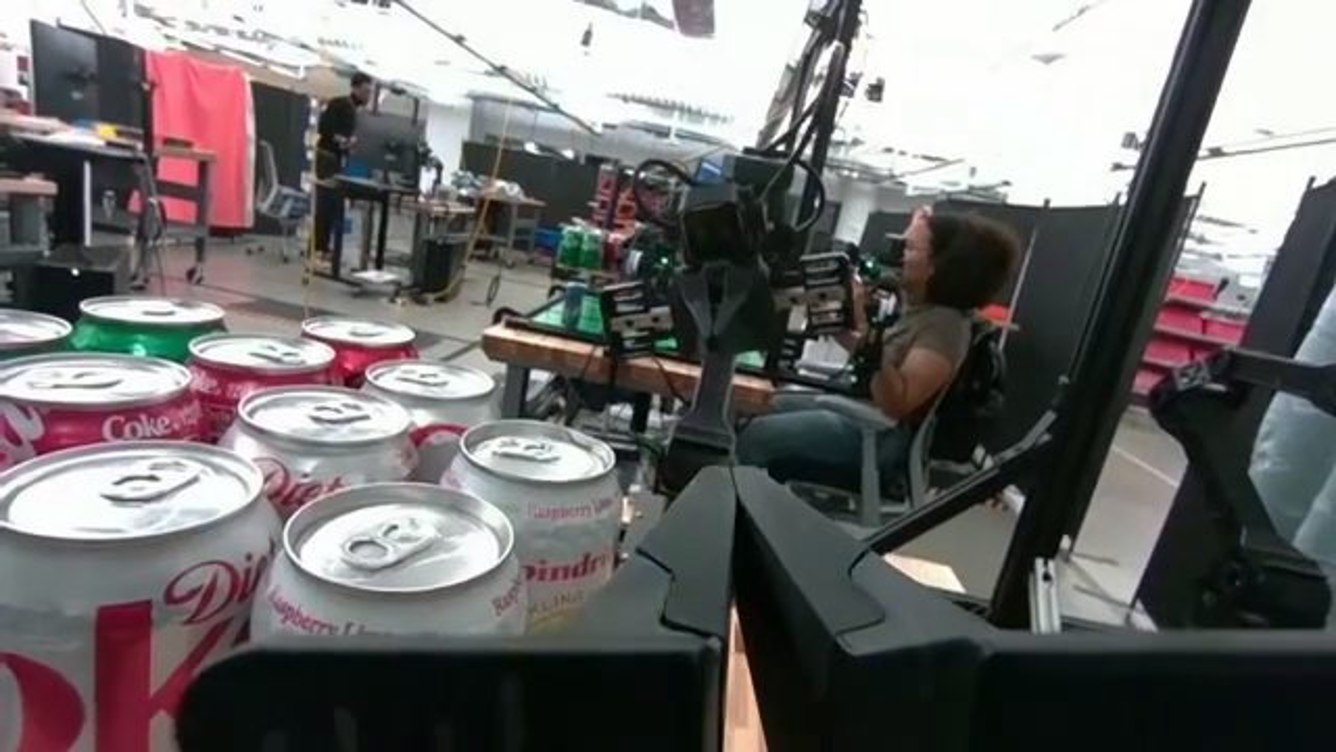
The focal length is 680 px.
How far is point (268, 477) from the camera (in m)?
0.205
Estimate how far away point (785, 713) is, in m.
0.074
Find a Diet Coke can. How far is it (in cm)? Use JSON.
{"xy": [136, 519], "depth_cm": 15.2}
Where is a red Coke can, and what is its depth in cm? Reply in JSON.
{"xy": [368, 343], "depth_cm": 32.7}
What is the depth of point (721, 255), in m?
0.504
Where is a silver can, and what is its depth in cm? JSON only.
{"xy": [397, 565], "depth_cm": 15.9}
